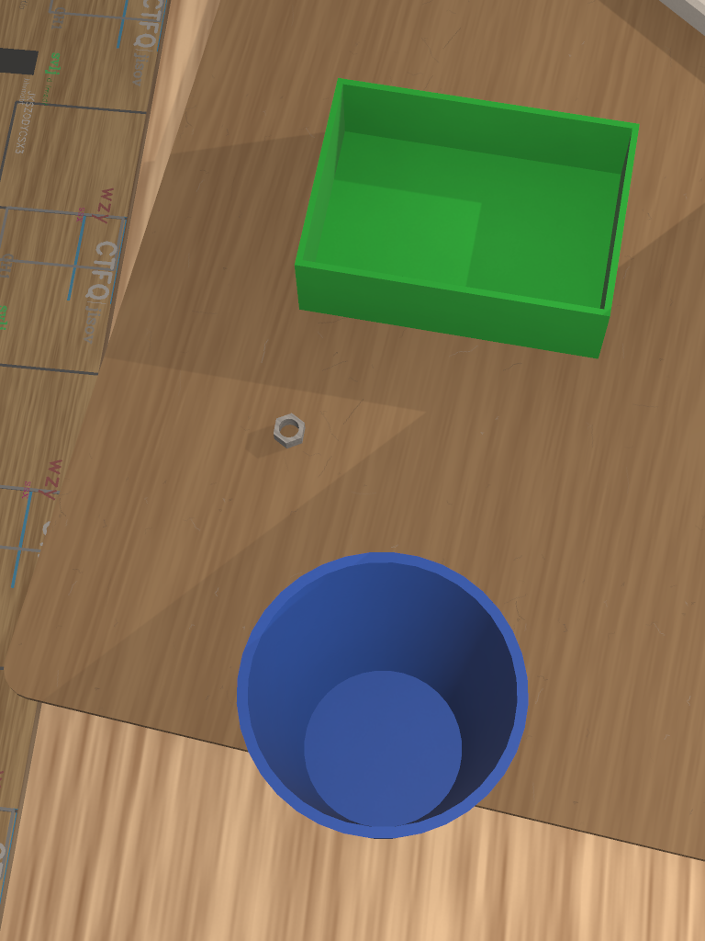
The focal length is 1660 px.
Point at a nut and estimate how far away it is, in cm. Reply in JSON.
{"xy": [285, 422], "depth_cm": 55.9}
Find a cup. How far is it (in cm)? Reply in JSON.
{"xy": [382, 695], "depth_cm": 52.3}
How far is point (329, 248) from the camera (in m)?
0.582
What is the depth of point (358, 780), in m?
0.513
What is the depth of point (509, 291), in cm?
57.5
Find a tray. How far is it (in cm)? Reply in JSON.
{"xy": [466, 218], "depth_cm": 58.6}
